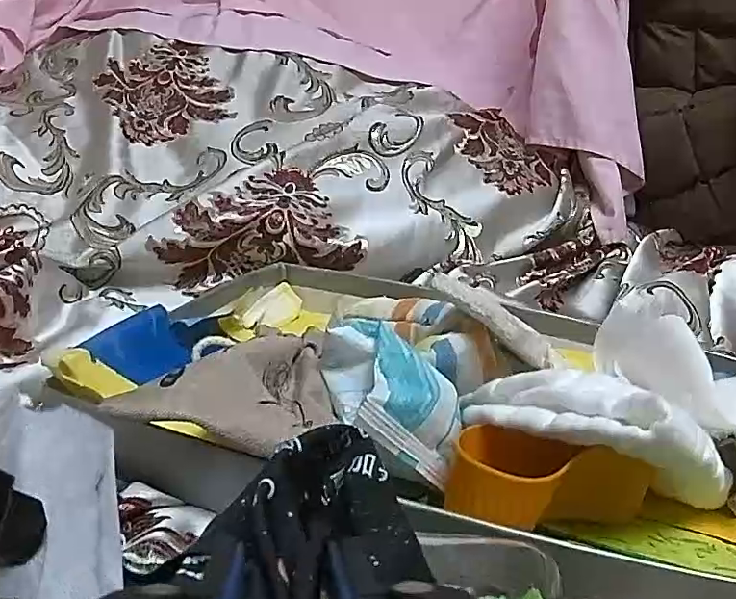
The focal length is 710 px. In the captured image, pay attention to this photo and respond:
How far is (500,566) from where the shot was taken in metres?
0.213

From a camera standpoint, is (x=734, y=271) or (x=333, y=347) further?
(x=734, y=271)

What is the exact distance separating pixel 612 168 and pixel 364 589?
0.712 metres

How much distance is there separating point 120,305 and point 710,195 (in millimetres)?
603

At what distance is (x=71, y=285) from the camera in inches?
19.40

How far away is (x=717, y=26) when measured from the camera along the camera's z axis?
71.5cm

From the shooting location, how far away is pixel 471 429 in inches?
11.37

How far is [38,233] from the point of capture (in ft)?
1.636

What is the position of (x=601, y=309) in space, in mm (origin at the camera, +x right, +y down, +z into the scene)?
(219, 5, 644)

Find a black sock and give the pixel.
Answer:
[320, 502]

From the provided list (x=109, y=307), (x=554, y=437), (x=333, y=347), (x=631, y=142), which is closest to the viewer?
(x=554, y=437)

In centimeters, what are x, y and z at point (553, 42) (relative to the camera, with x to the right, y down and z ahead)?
(21.5, -29.5, 76.2)

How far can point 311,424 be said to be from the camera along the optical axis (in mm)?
273

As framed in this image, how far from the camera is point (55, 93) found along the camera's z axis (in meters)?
0.681

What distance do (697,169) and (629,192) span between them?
0.288ft

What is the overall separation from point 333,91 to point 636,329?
1.657 feet

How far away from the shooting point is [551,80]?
0.764m
